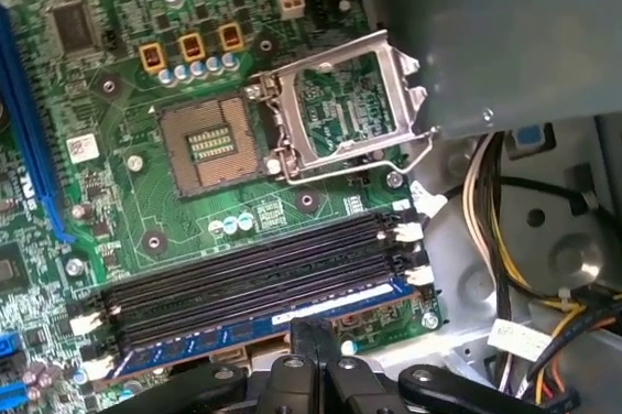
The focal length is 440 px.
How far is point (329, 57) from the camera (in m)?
0.190
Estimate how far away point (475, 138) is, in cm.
21.7
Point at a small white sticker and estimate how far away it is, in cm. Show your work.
Location: (515, 338)
Opposite edges: (514, 353), (524, 326)
Apparent size = √((524 − 514)² + (353 − 326)²) = 29 px
True size ≈ 1.3 cm
Distance from the camera = focal length × true size ÷ apparent size = 440 × 1.3 ÷ 29 = 19.7 cm
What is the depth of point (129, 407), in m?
0.091
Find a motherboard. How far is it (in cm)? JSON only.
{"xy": [141, 204], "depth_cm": 20.5}
